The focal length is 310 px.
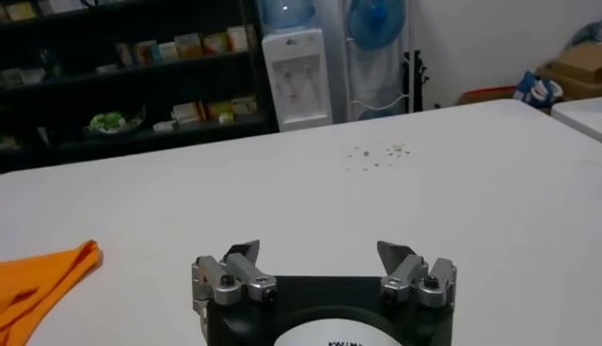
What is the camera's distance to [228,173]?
1.850 feet

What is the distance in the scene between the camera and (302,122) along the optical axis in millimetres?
1672

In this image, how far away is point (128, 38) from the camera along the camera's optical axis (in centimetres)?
184.1

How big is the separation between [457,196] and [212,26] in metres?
1.81

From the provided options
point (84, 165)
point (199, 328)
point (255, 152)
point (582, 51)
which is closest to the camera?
point (199, 328)

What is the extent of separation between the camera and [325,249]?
0.37 m

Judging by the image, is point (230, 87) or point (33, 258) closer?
point (33, 258)

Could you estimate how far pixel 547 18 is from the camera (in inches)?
67.06

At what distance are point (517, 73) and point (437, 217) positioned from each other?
1.97 meters

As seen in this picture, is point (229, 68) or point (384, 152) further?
point (229, 68)

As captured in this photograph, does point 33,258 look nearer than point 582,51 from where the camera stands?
Yes

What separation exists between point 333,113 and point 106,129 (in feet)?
4.52

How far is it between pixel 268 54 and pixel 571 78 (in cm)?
155.9

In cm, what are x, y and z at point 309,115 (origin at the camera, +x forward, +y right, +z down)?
(167.1, 3.0, -32.8)

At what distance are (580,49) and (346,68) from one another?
1245mm

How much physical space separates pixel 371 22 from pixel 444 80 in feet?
2.59

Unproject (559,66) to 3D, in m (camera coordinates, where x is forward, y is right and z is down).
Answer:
(1.671, 1.379, -0.596)

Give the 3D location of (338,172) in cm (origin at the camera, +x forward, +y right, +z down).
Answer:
(50.9, 5.5, -0.6)

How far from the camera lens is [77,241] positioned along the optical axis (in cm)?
46.0

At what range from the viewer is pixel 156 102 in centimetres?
200.3

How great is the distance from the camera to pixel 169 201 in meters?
0.51

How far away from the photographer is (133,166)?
2.156 ft

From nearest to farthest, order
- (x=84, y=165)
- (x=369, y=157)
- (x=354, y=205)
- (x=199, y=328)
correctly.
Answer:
(x=199, y=328) → (x=354, y=205) → (x=369, y=157) → (x=84, y=165)
